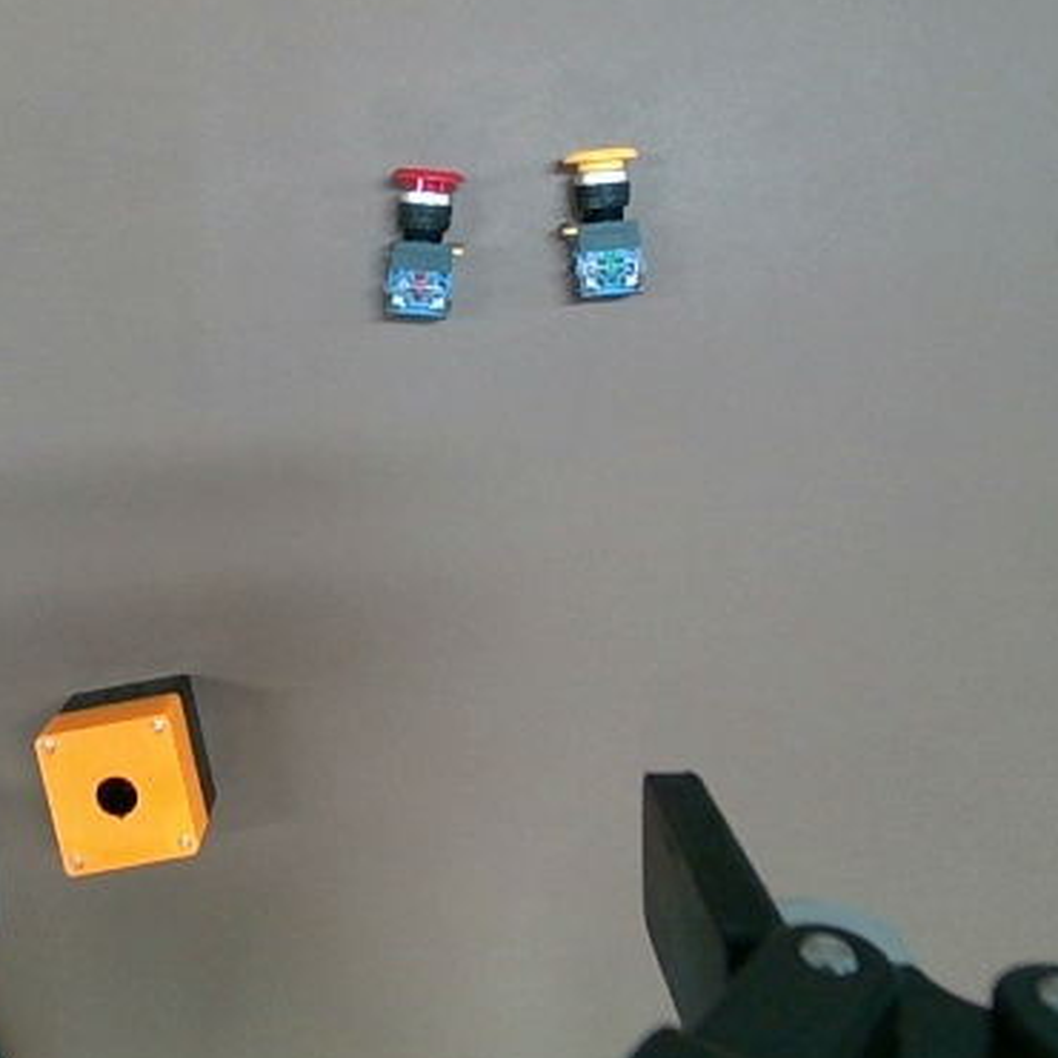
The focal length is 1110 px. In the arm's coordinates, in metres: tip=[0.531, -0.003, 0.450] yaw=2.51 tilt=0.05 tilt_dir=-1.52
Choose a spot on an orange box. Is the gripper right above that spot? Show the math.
Orange box: pixel (127, 773)
Spot straight below the gripper: (390, 440)
Gap right in the picture ≈ -0.136 m
Gap up in the picture ≈ -0.164 m
Picture right, in the arm's axes = (cos(yaw), sin(yaw)) = (cos(2.51), sin(2.51)) = (-0.807, 0.590)
Picture up, in the arm's axes = (-sin(yaw), cos(yaw)) = (-0.590, -0.807)
Move = gap right × picture right + gap up × picture up = -0.136 × (-0.807, 0.590) + (-0.164) × (-0.590, -0.807) = (0.207, 0.052) m
New position = tip + move = (0.531, -0.003) + (0.207, 0.052) = (0.738, 0.049) m
Distance to move = √(0.207² + 0.052²) = 0.213 m
Lined up (within 0.02 m)? 0.213 ≥ 0.02, so no
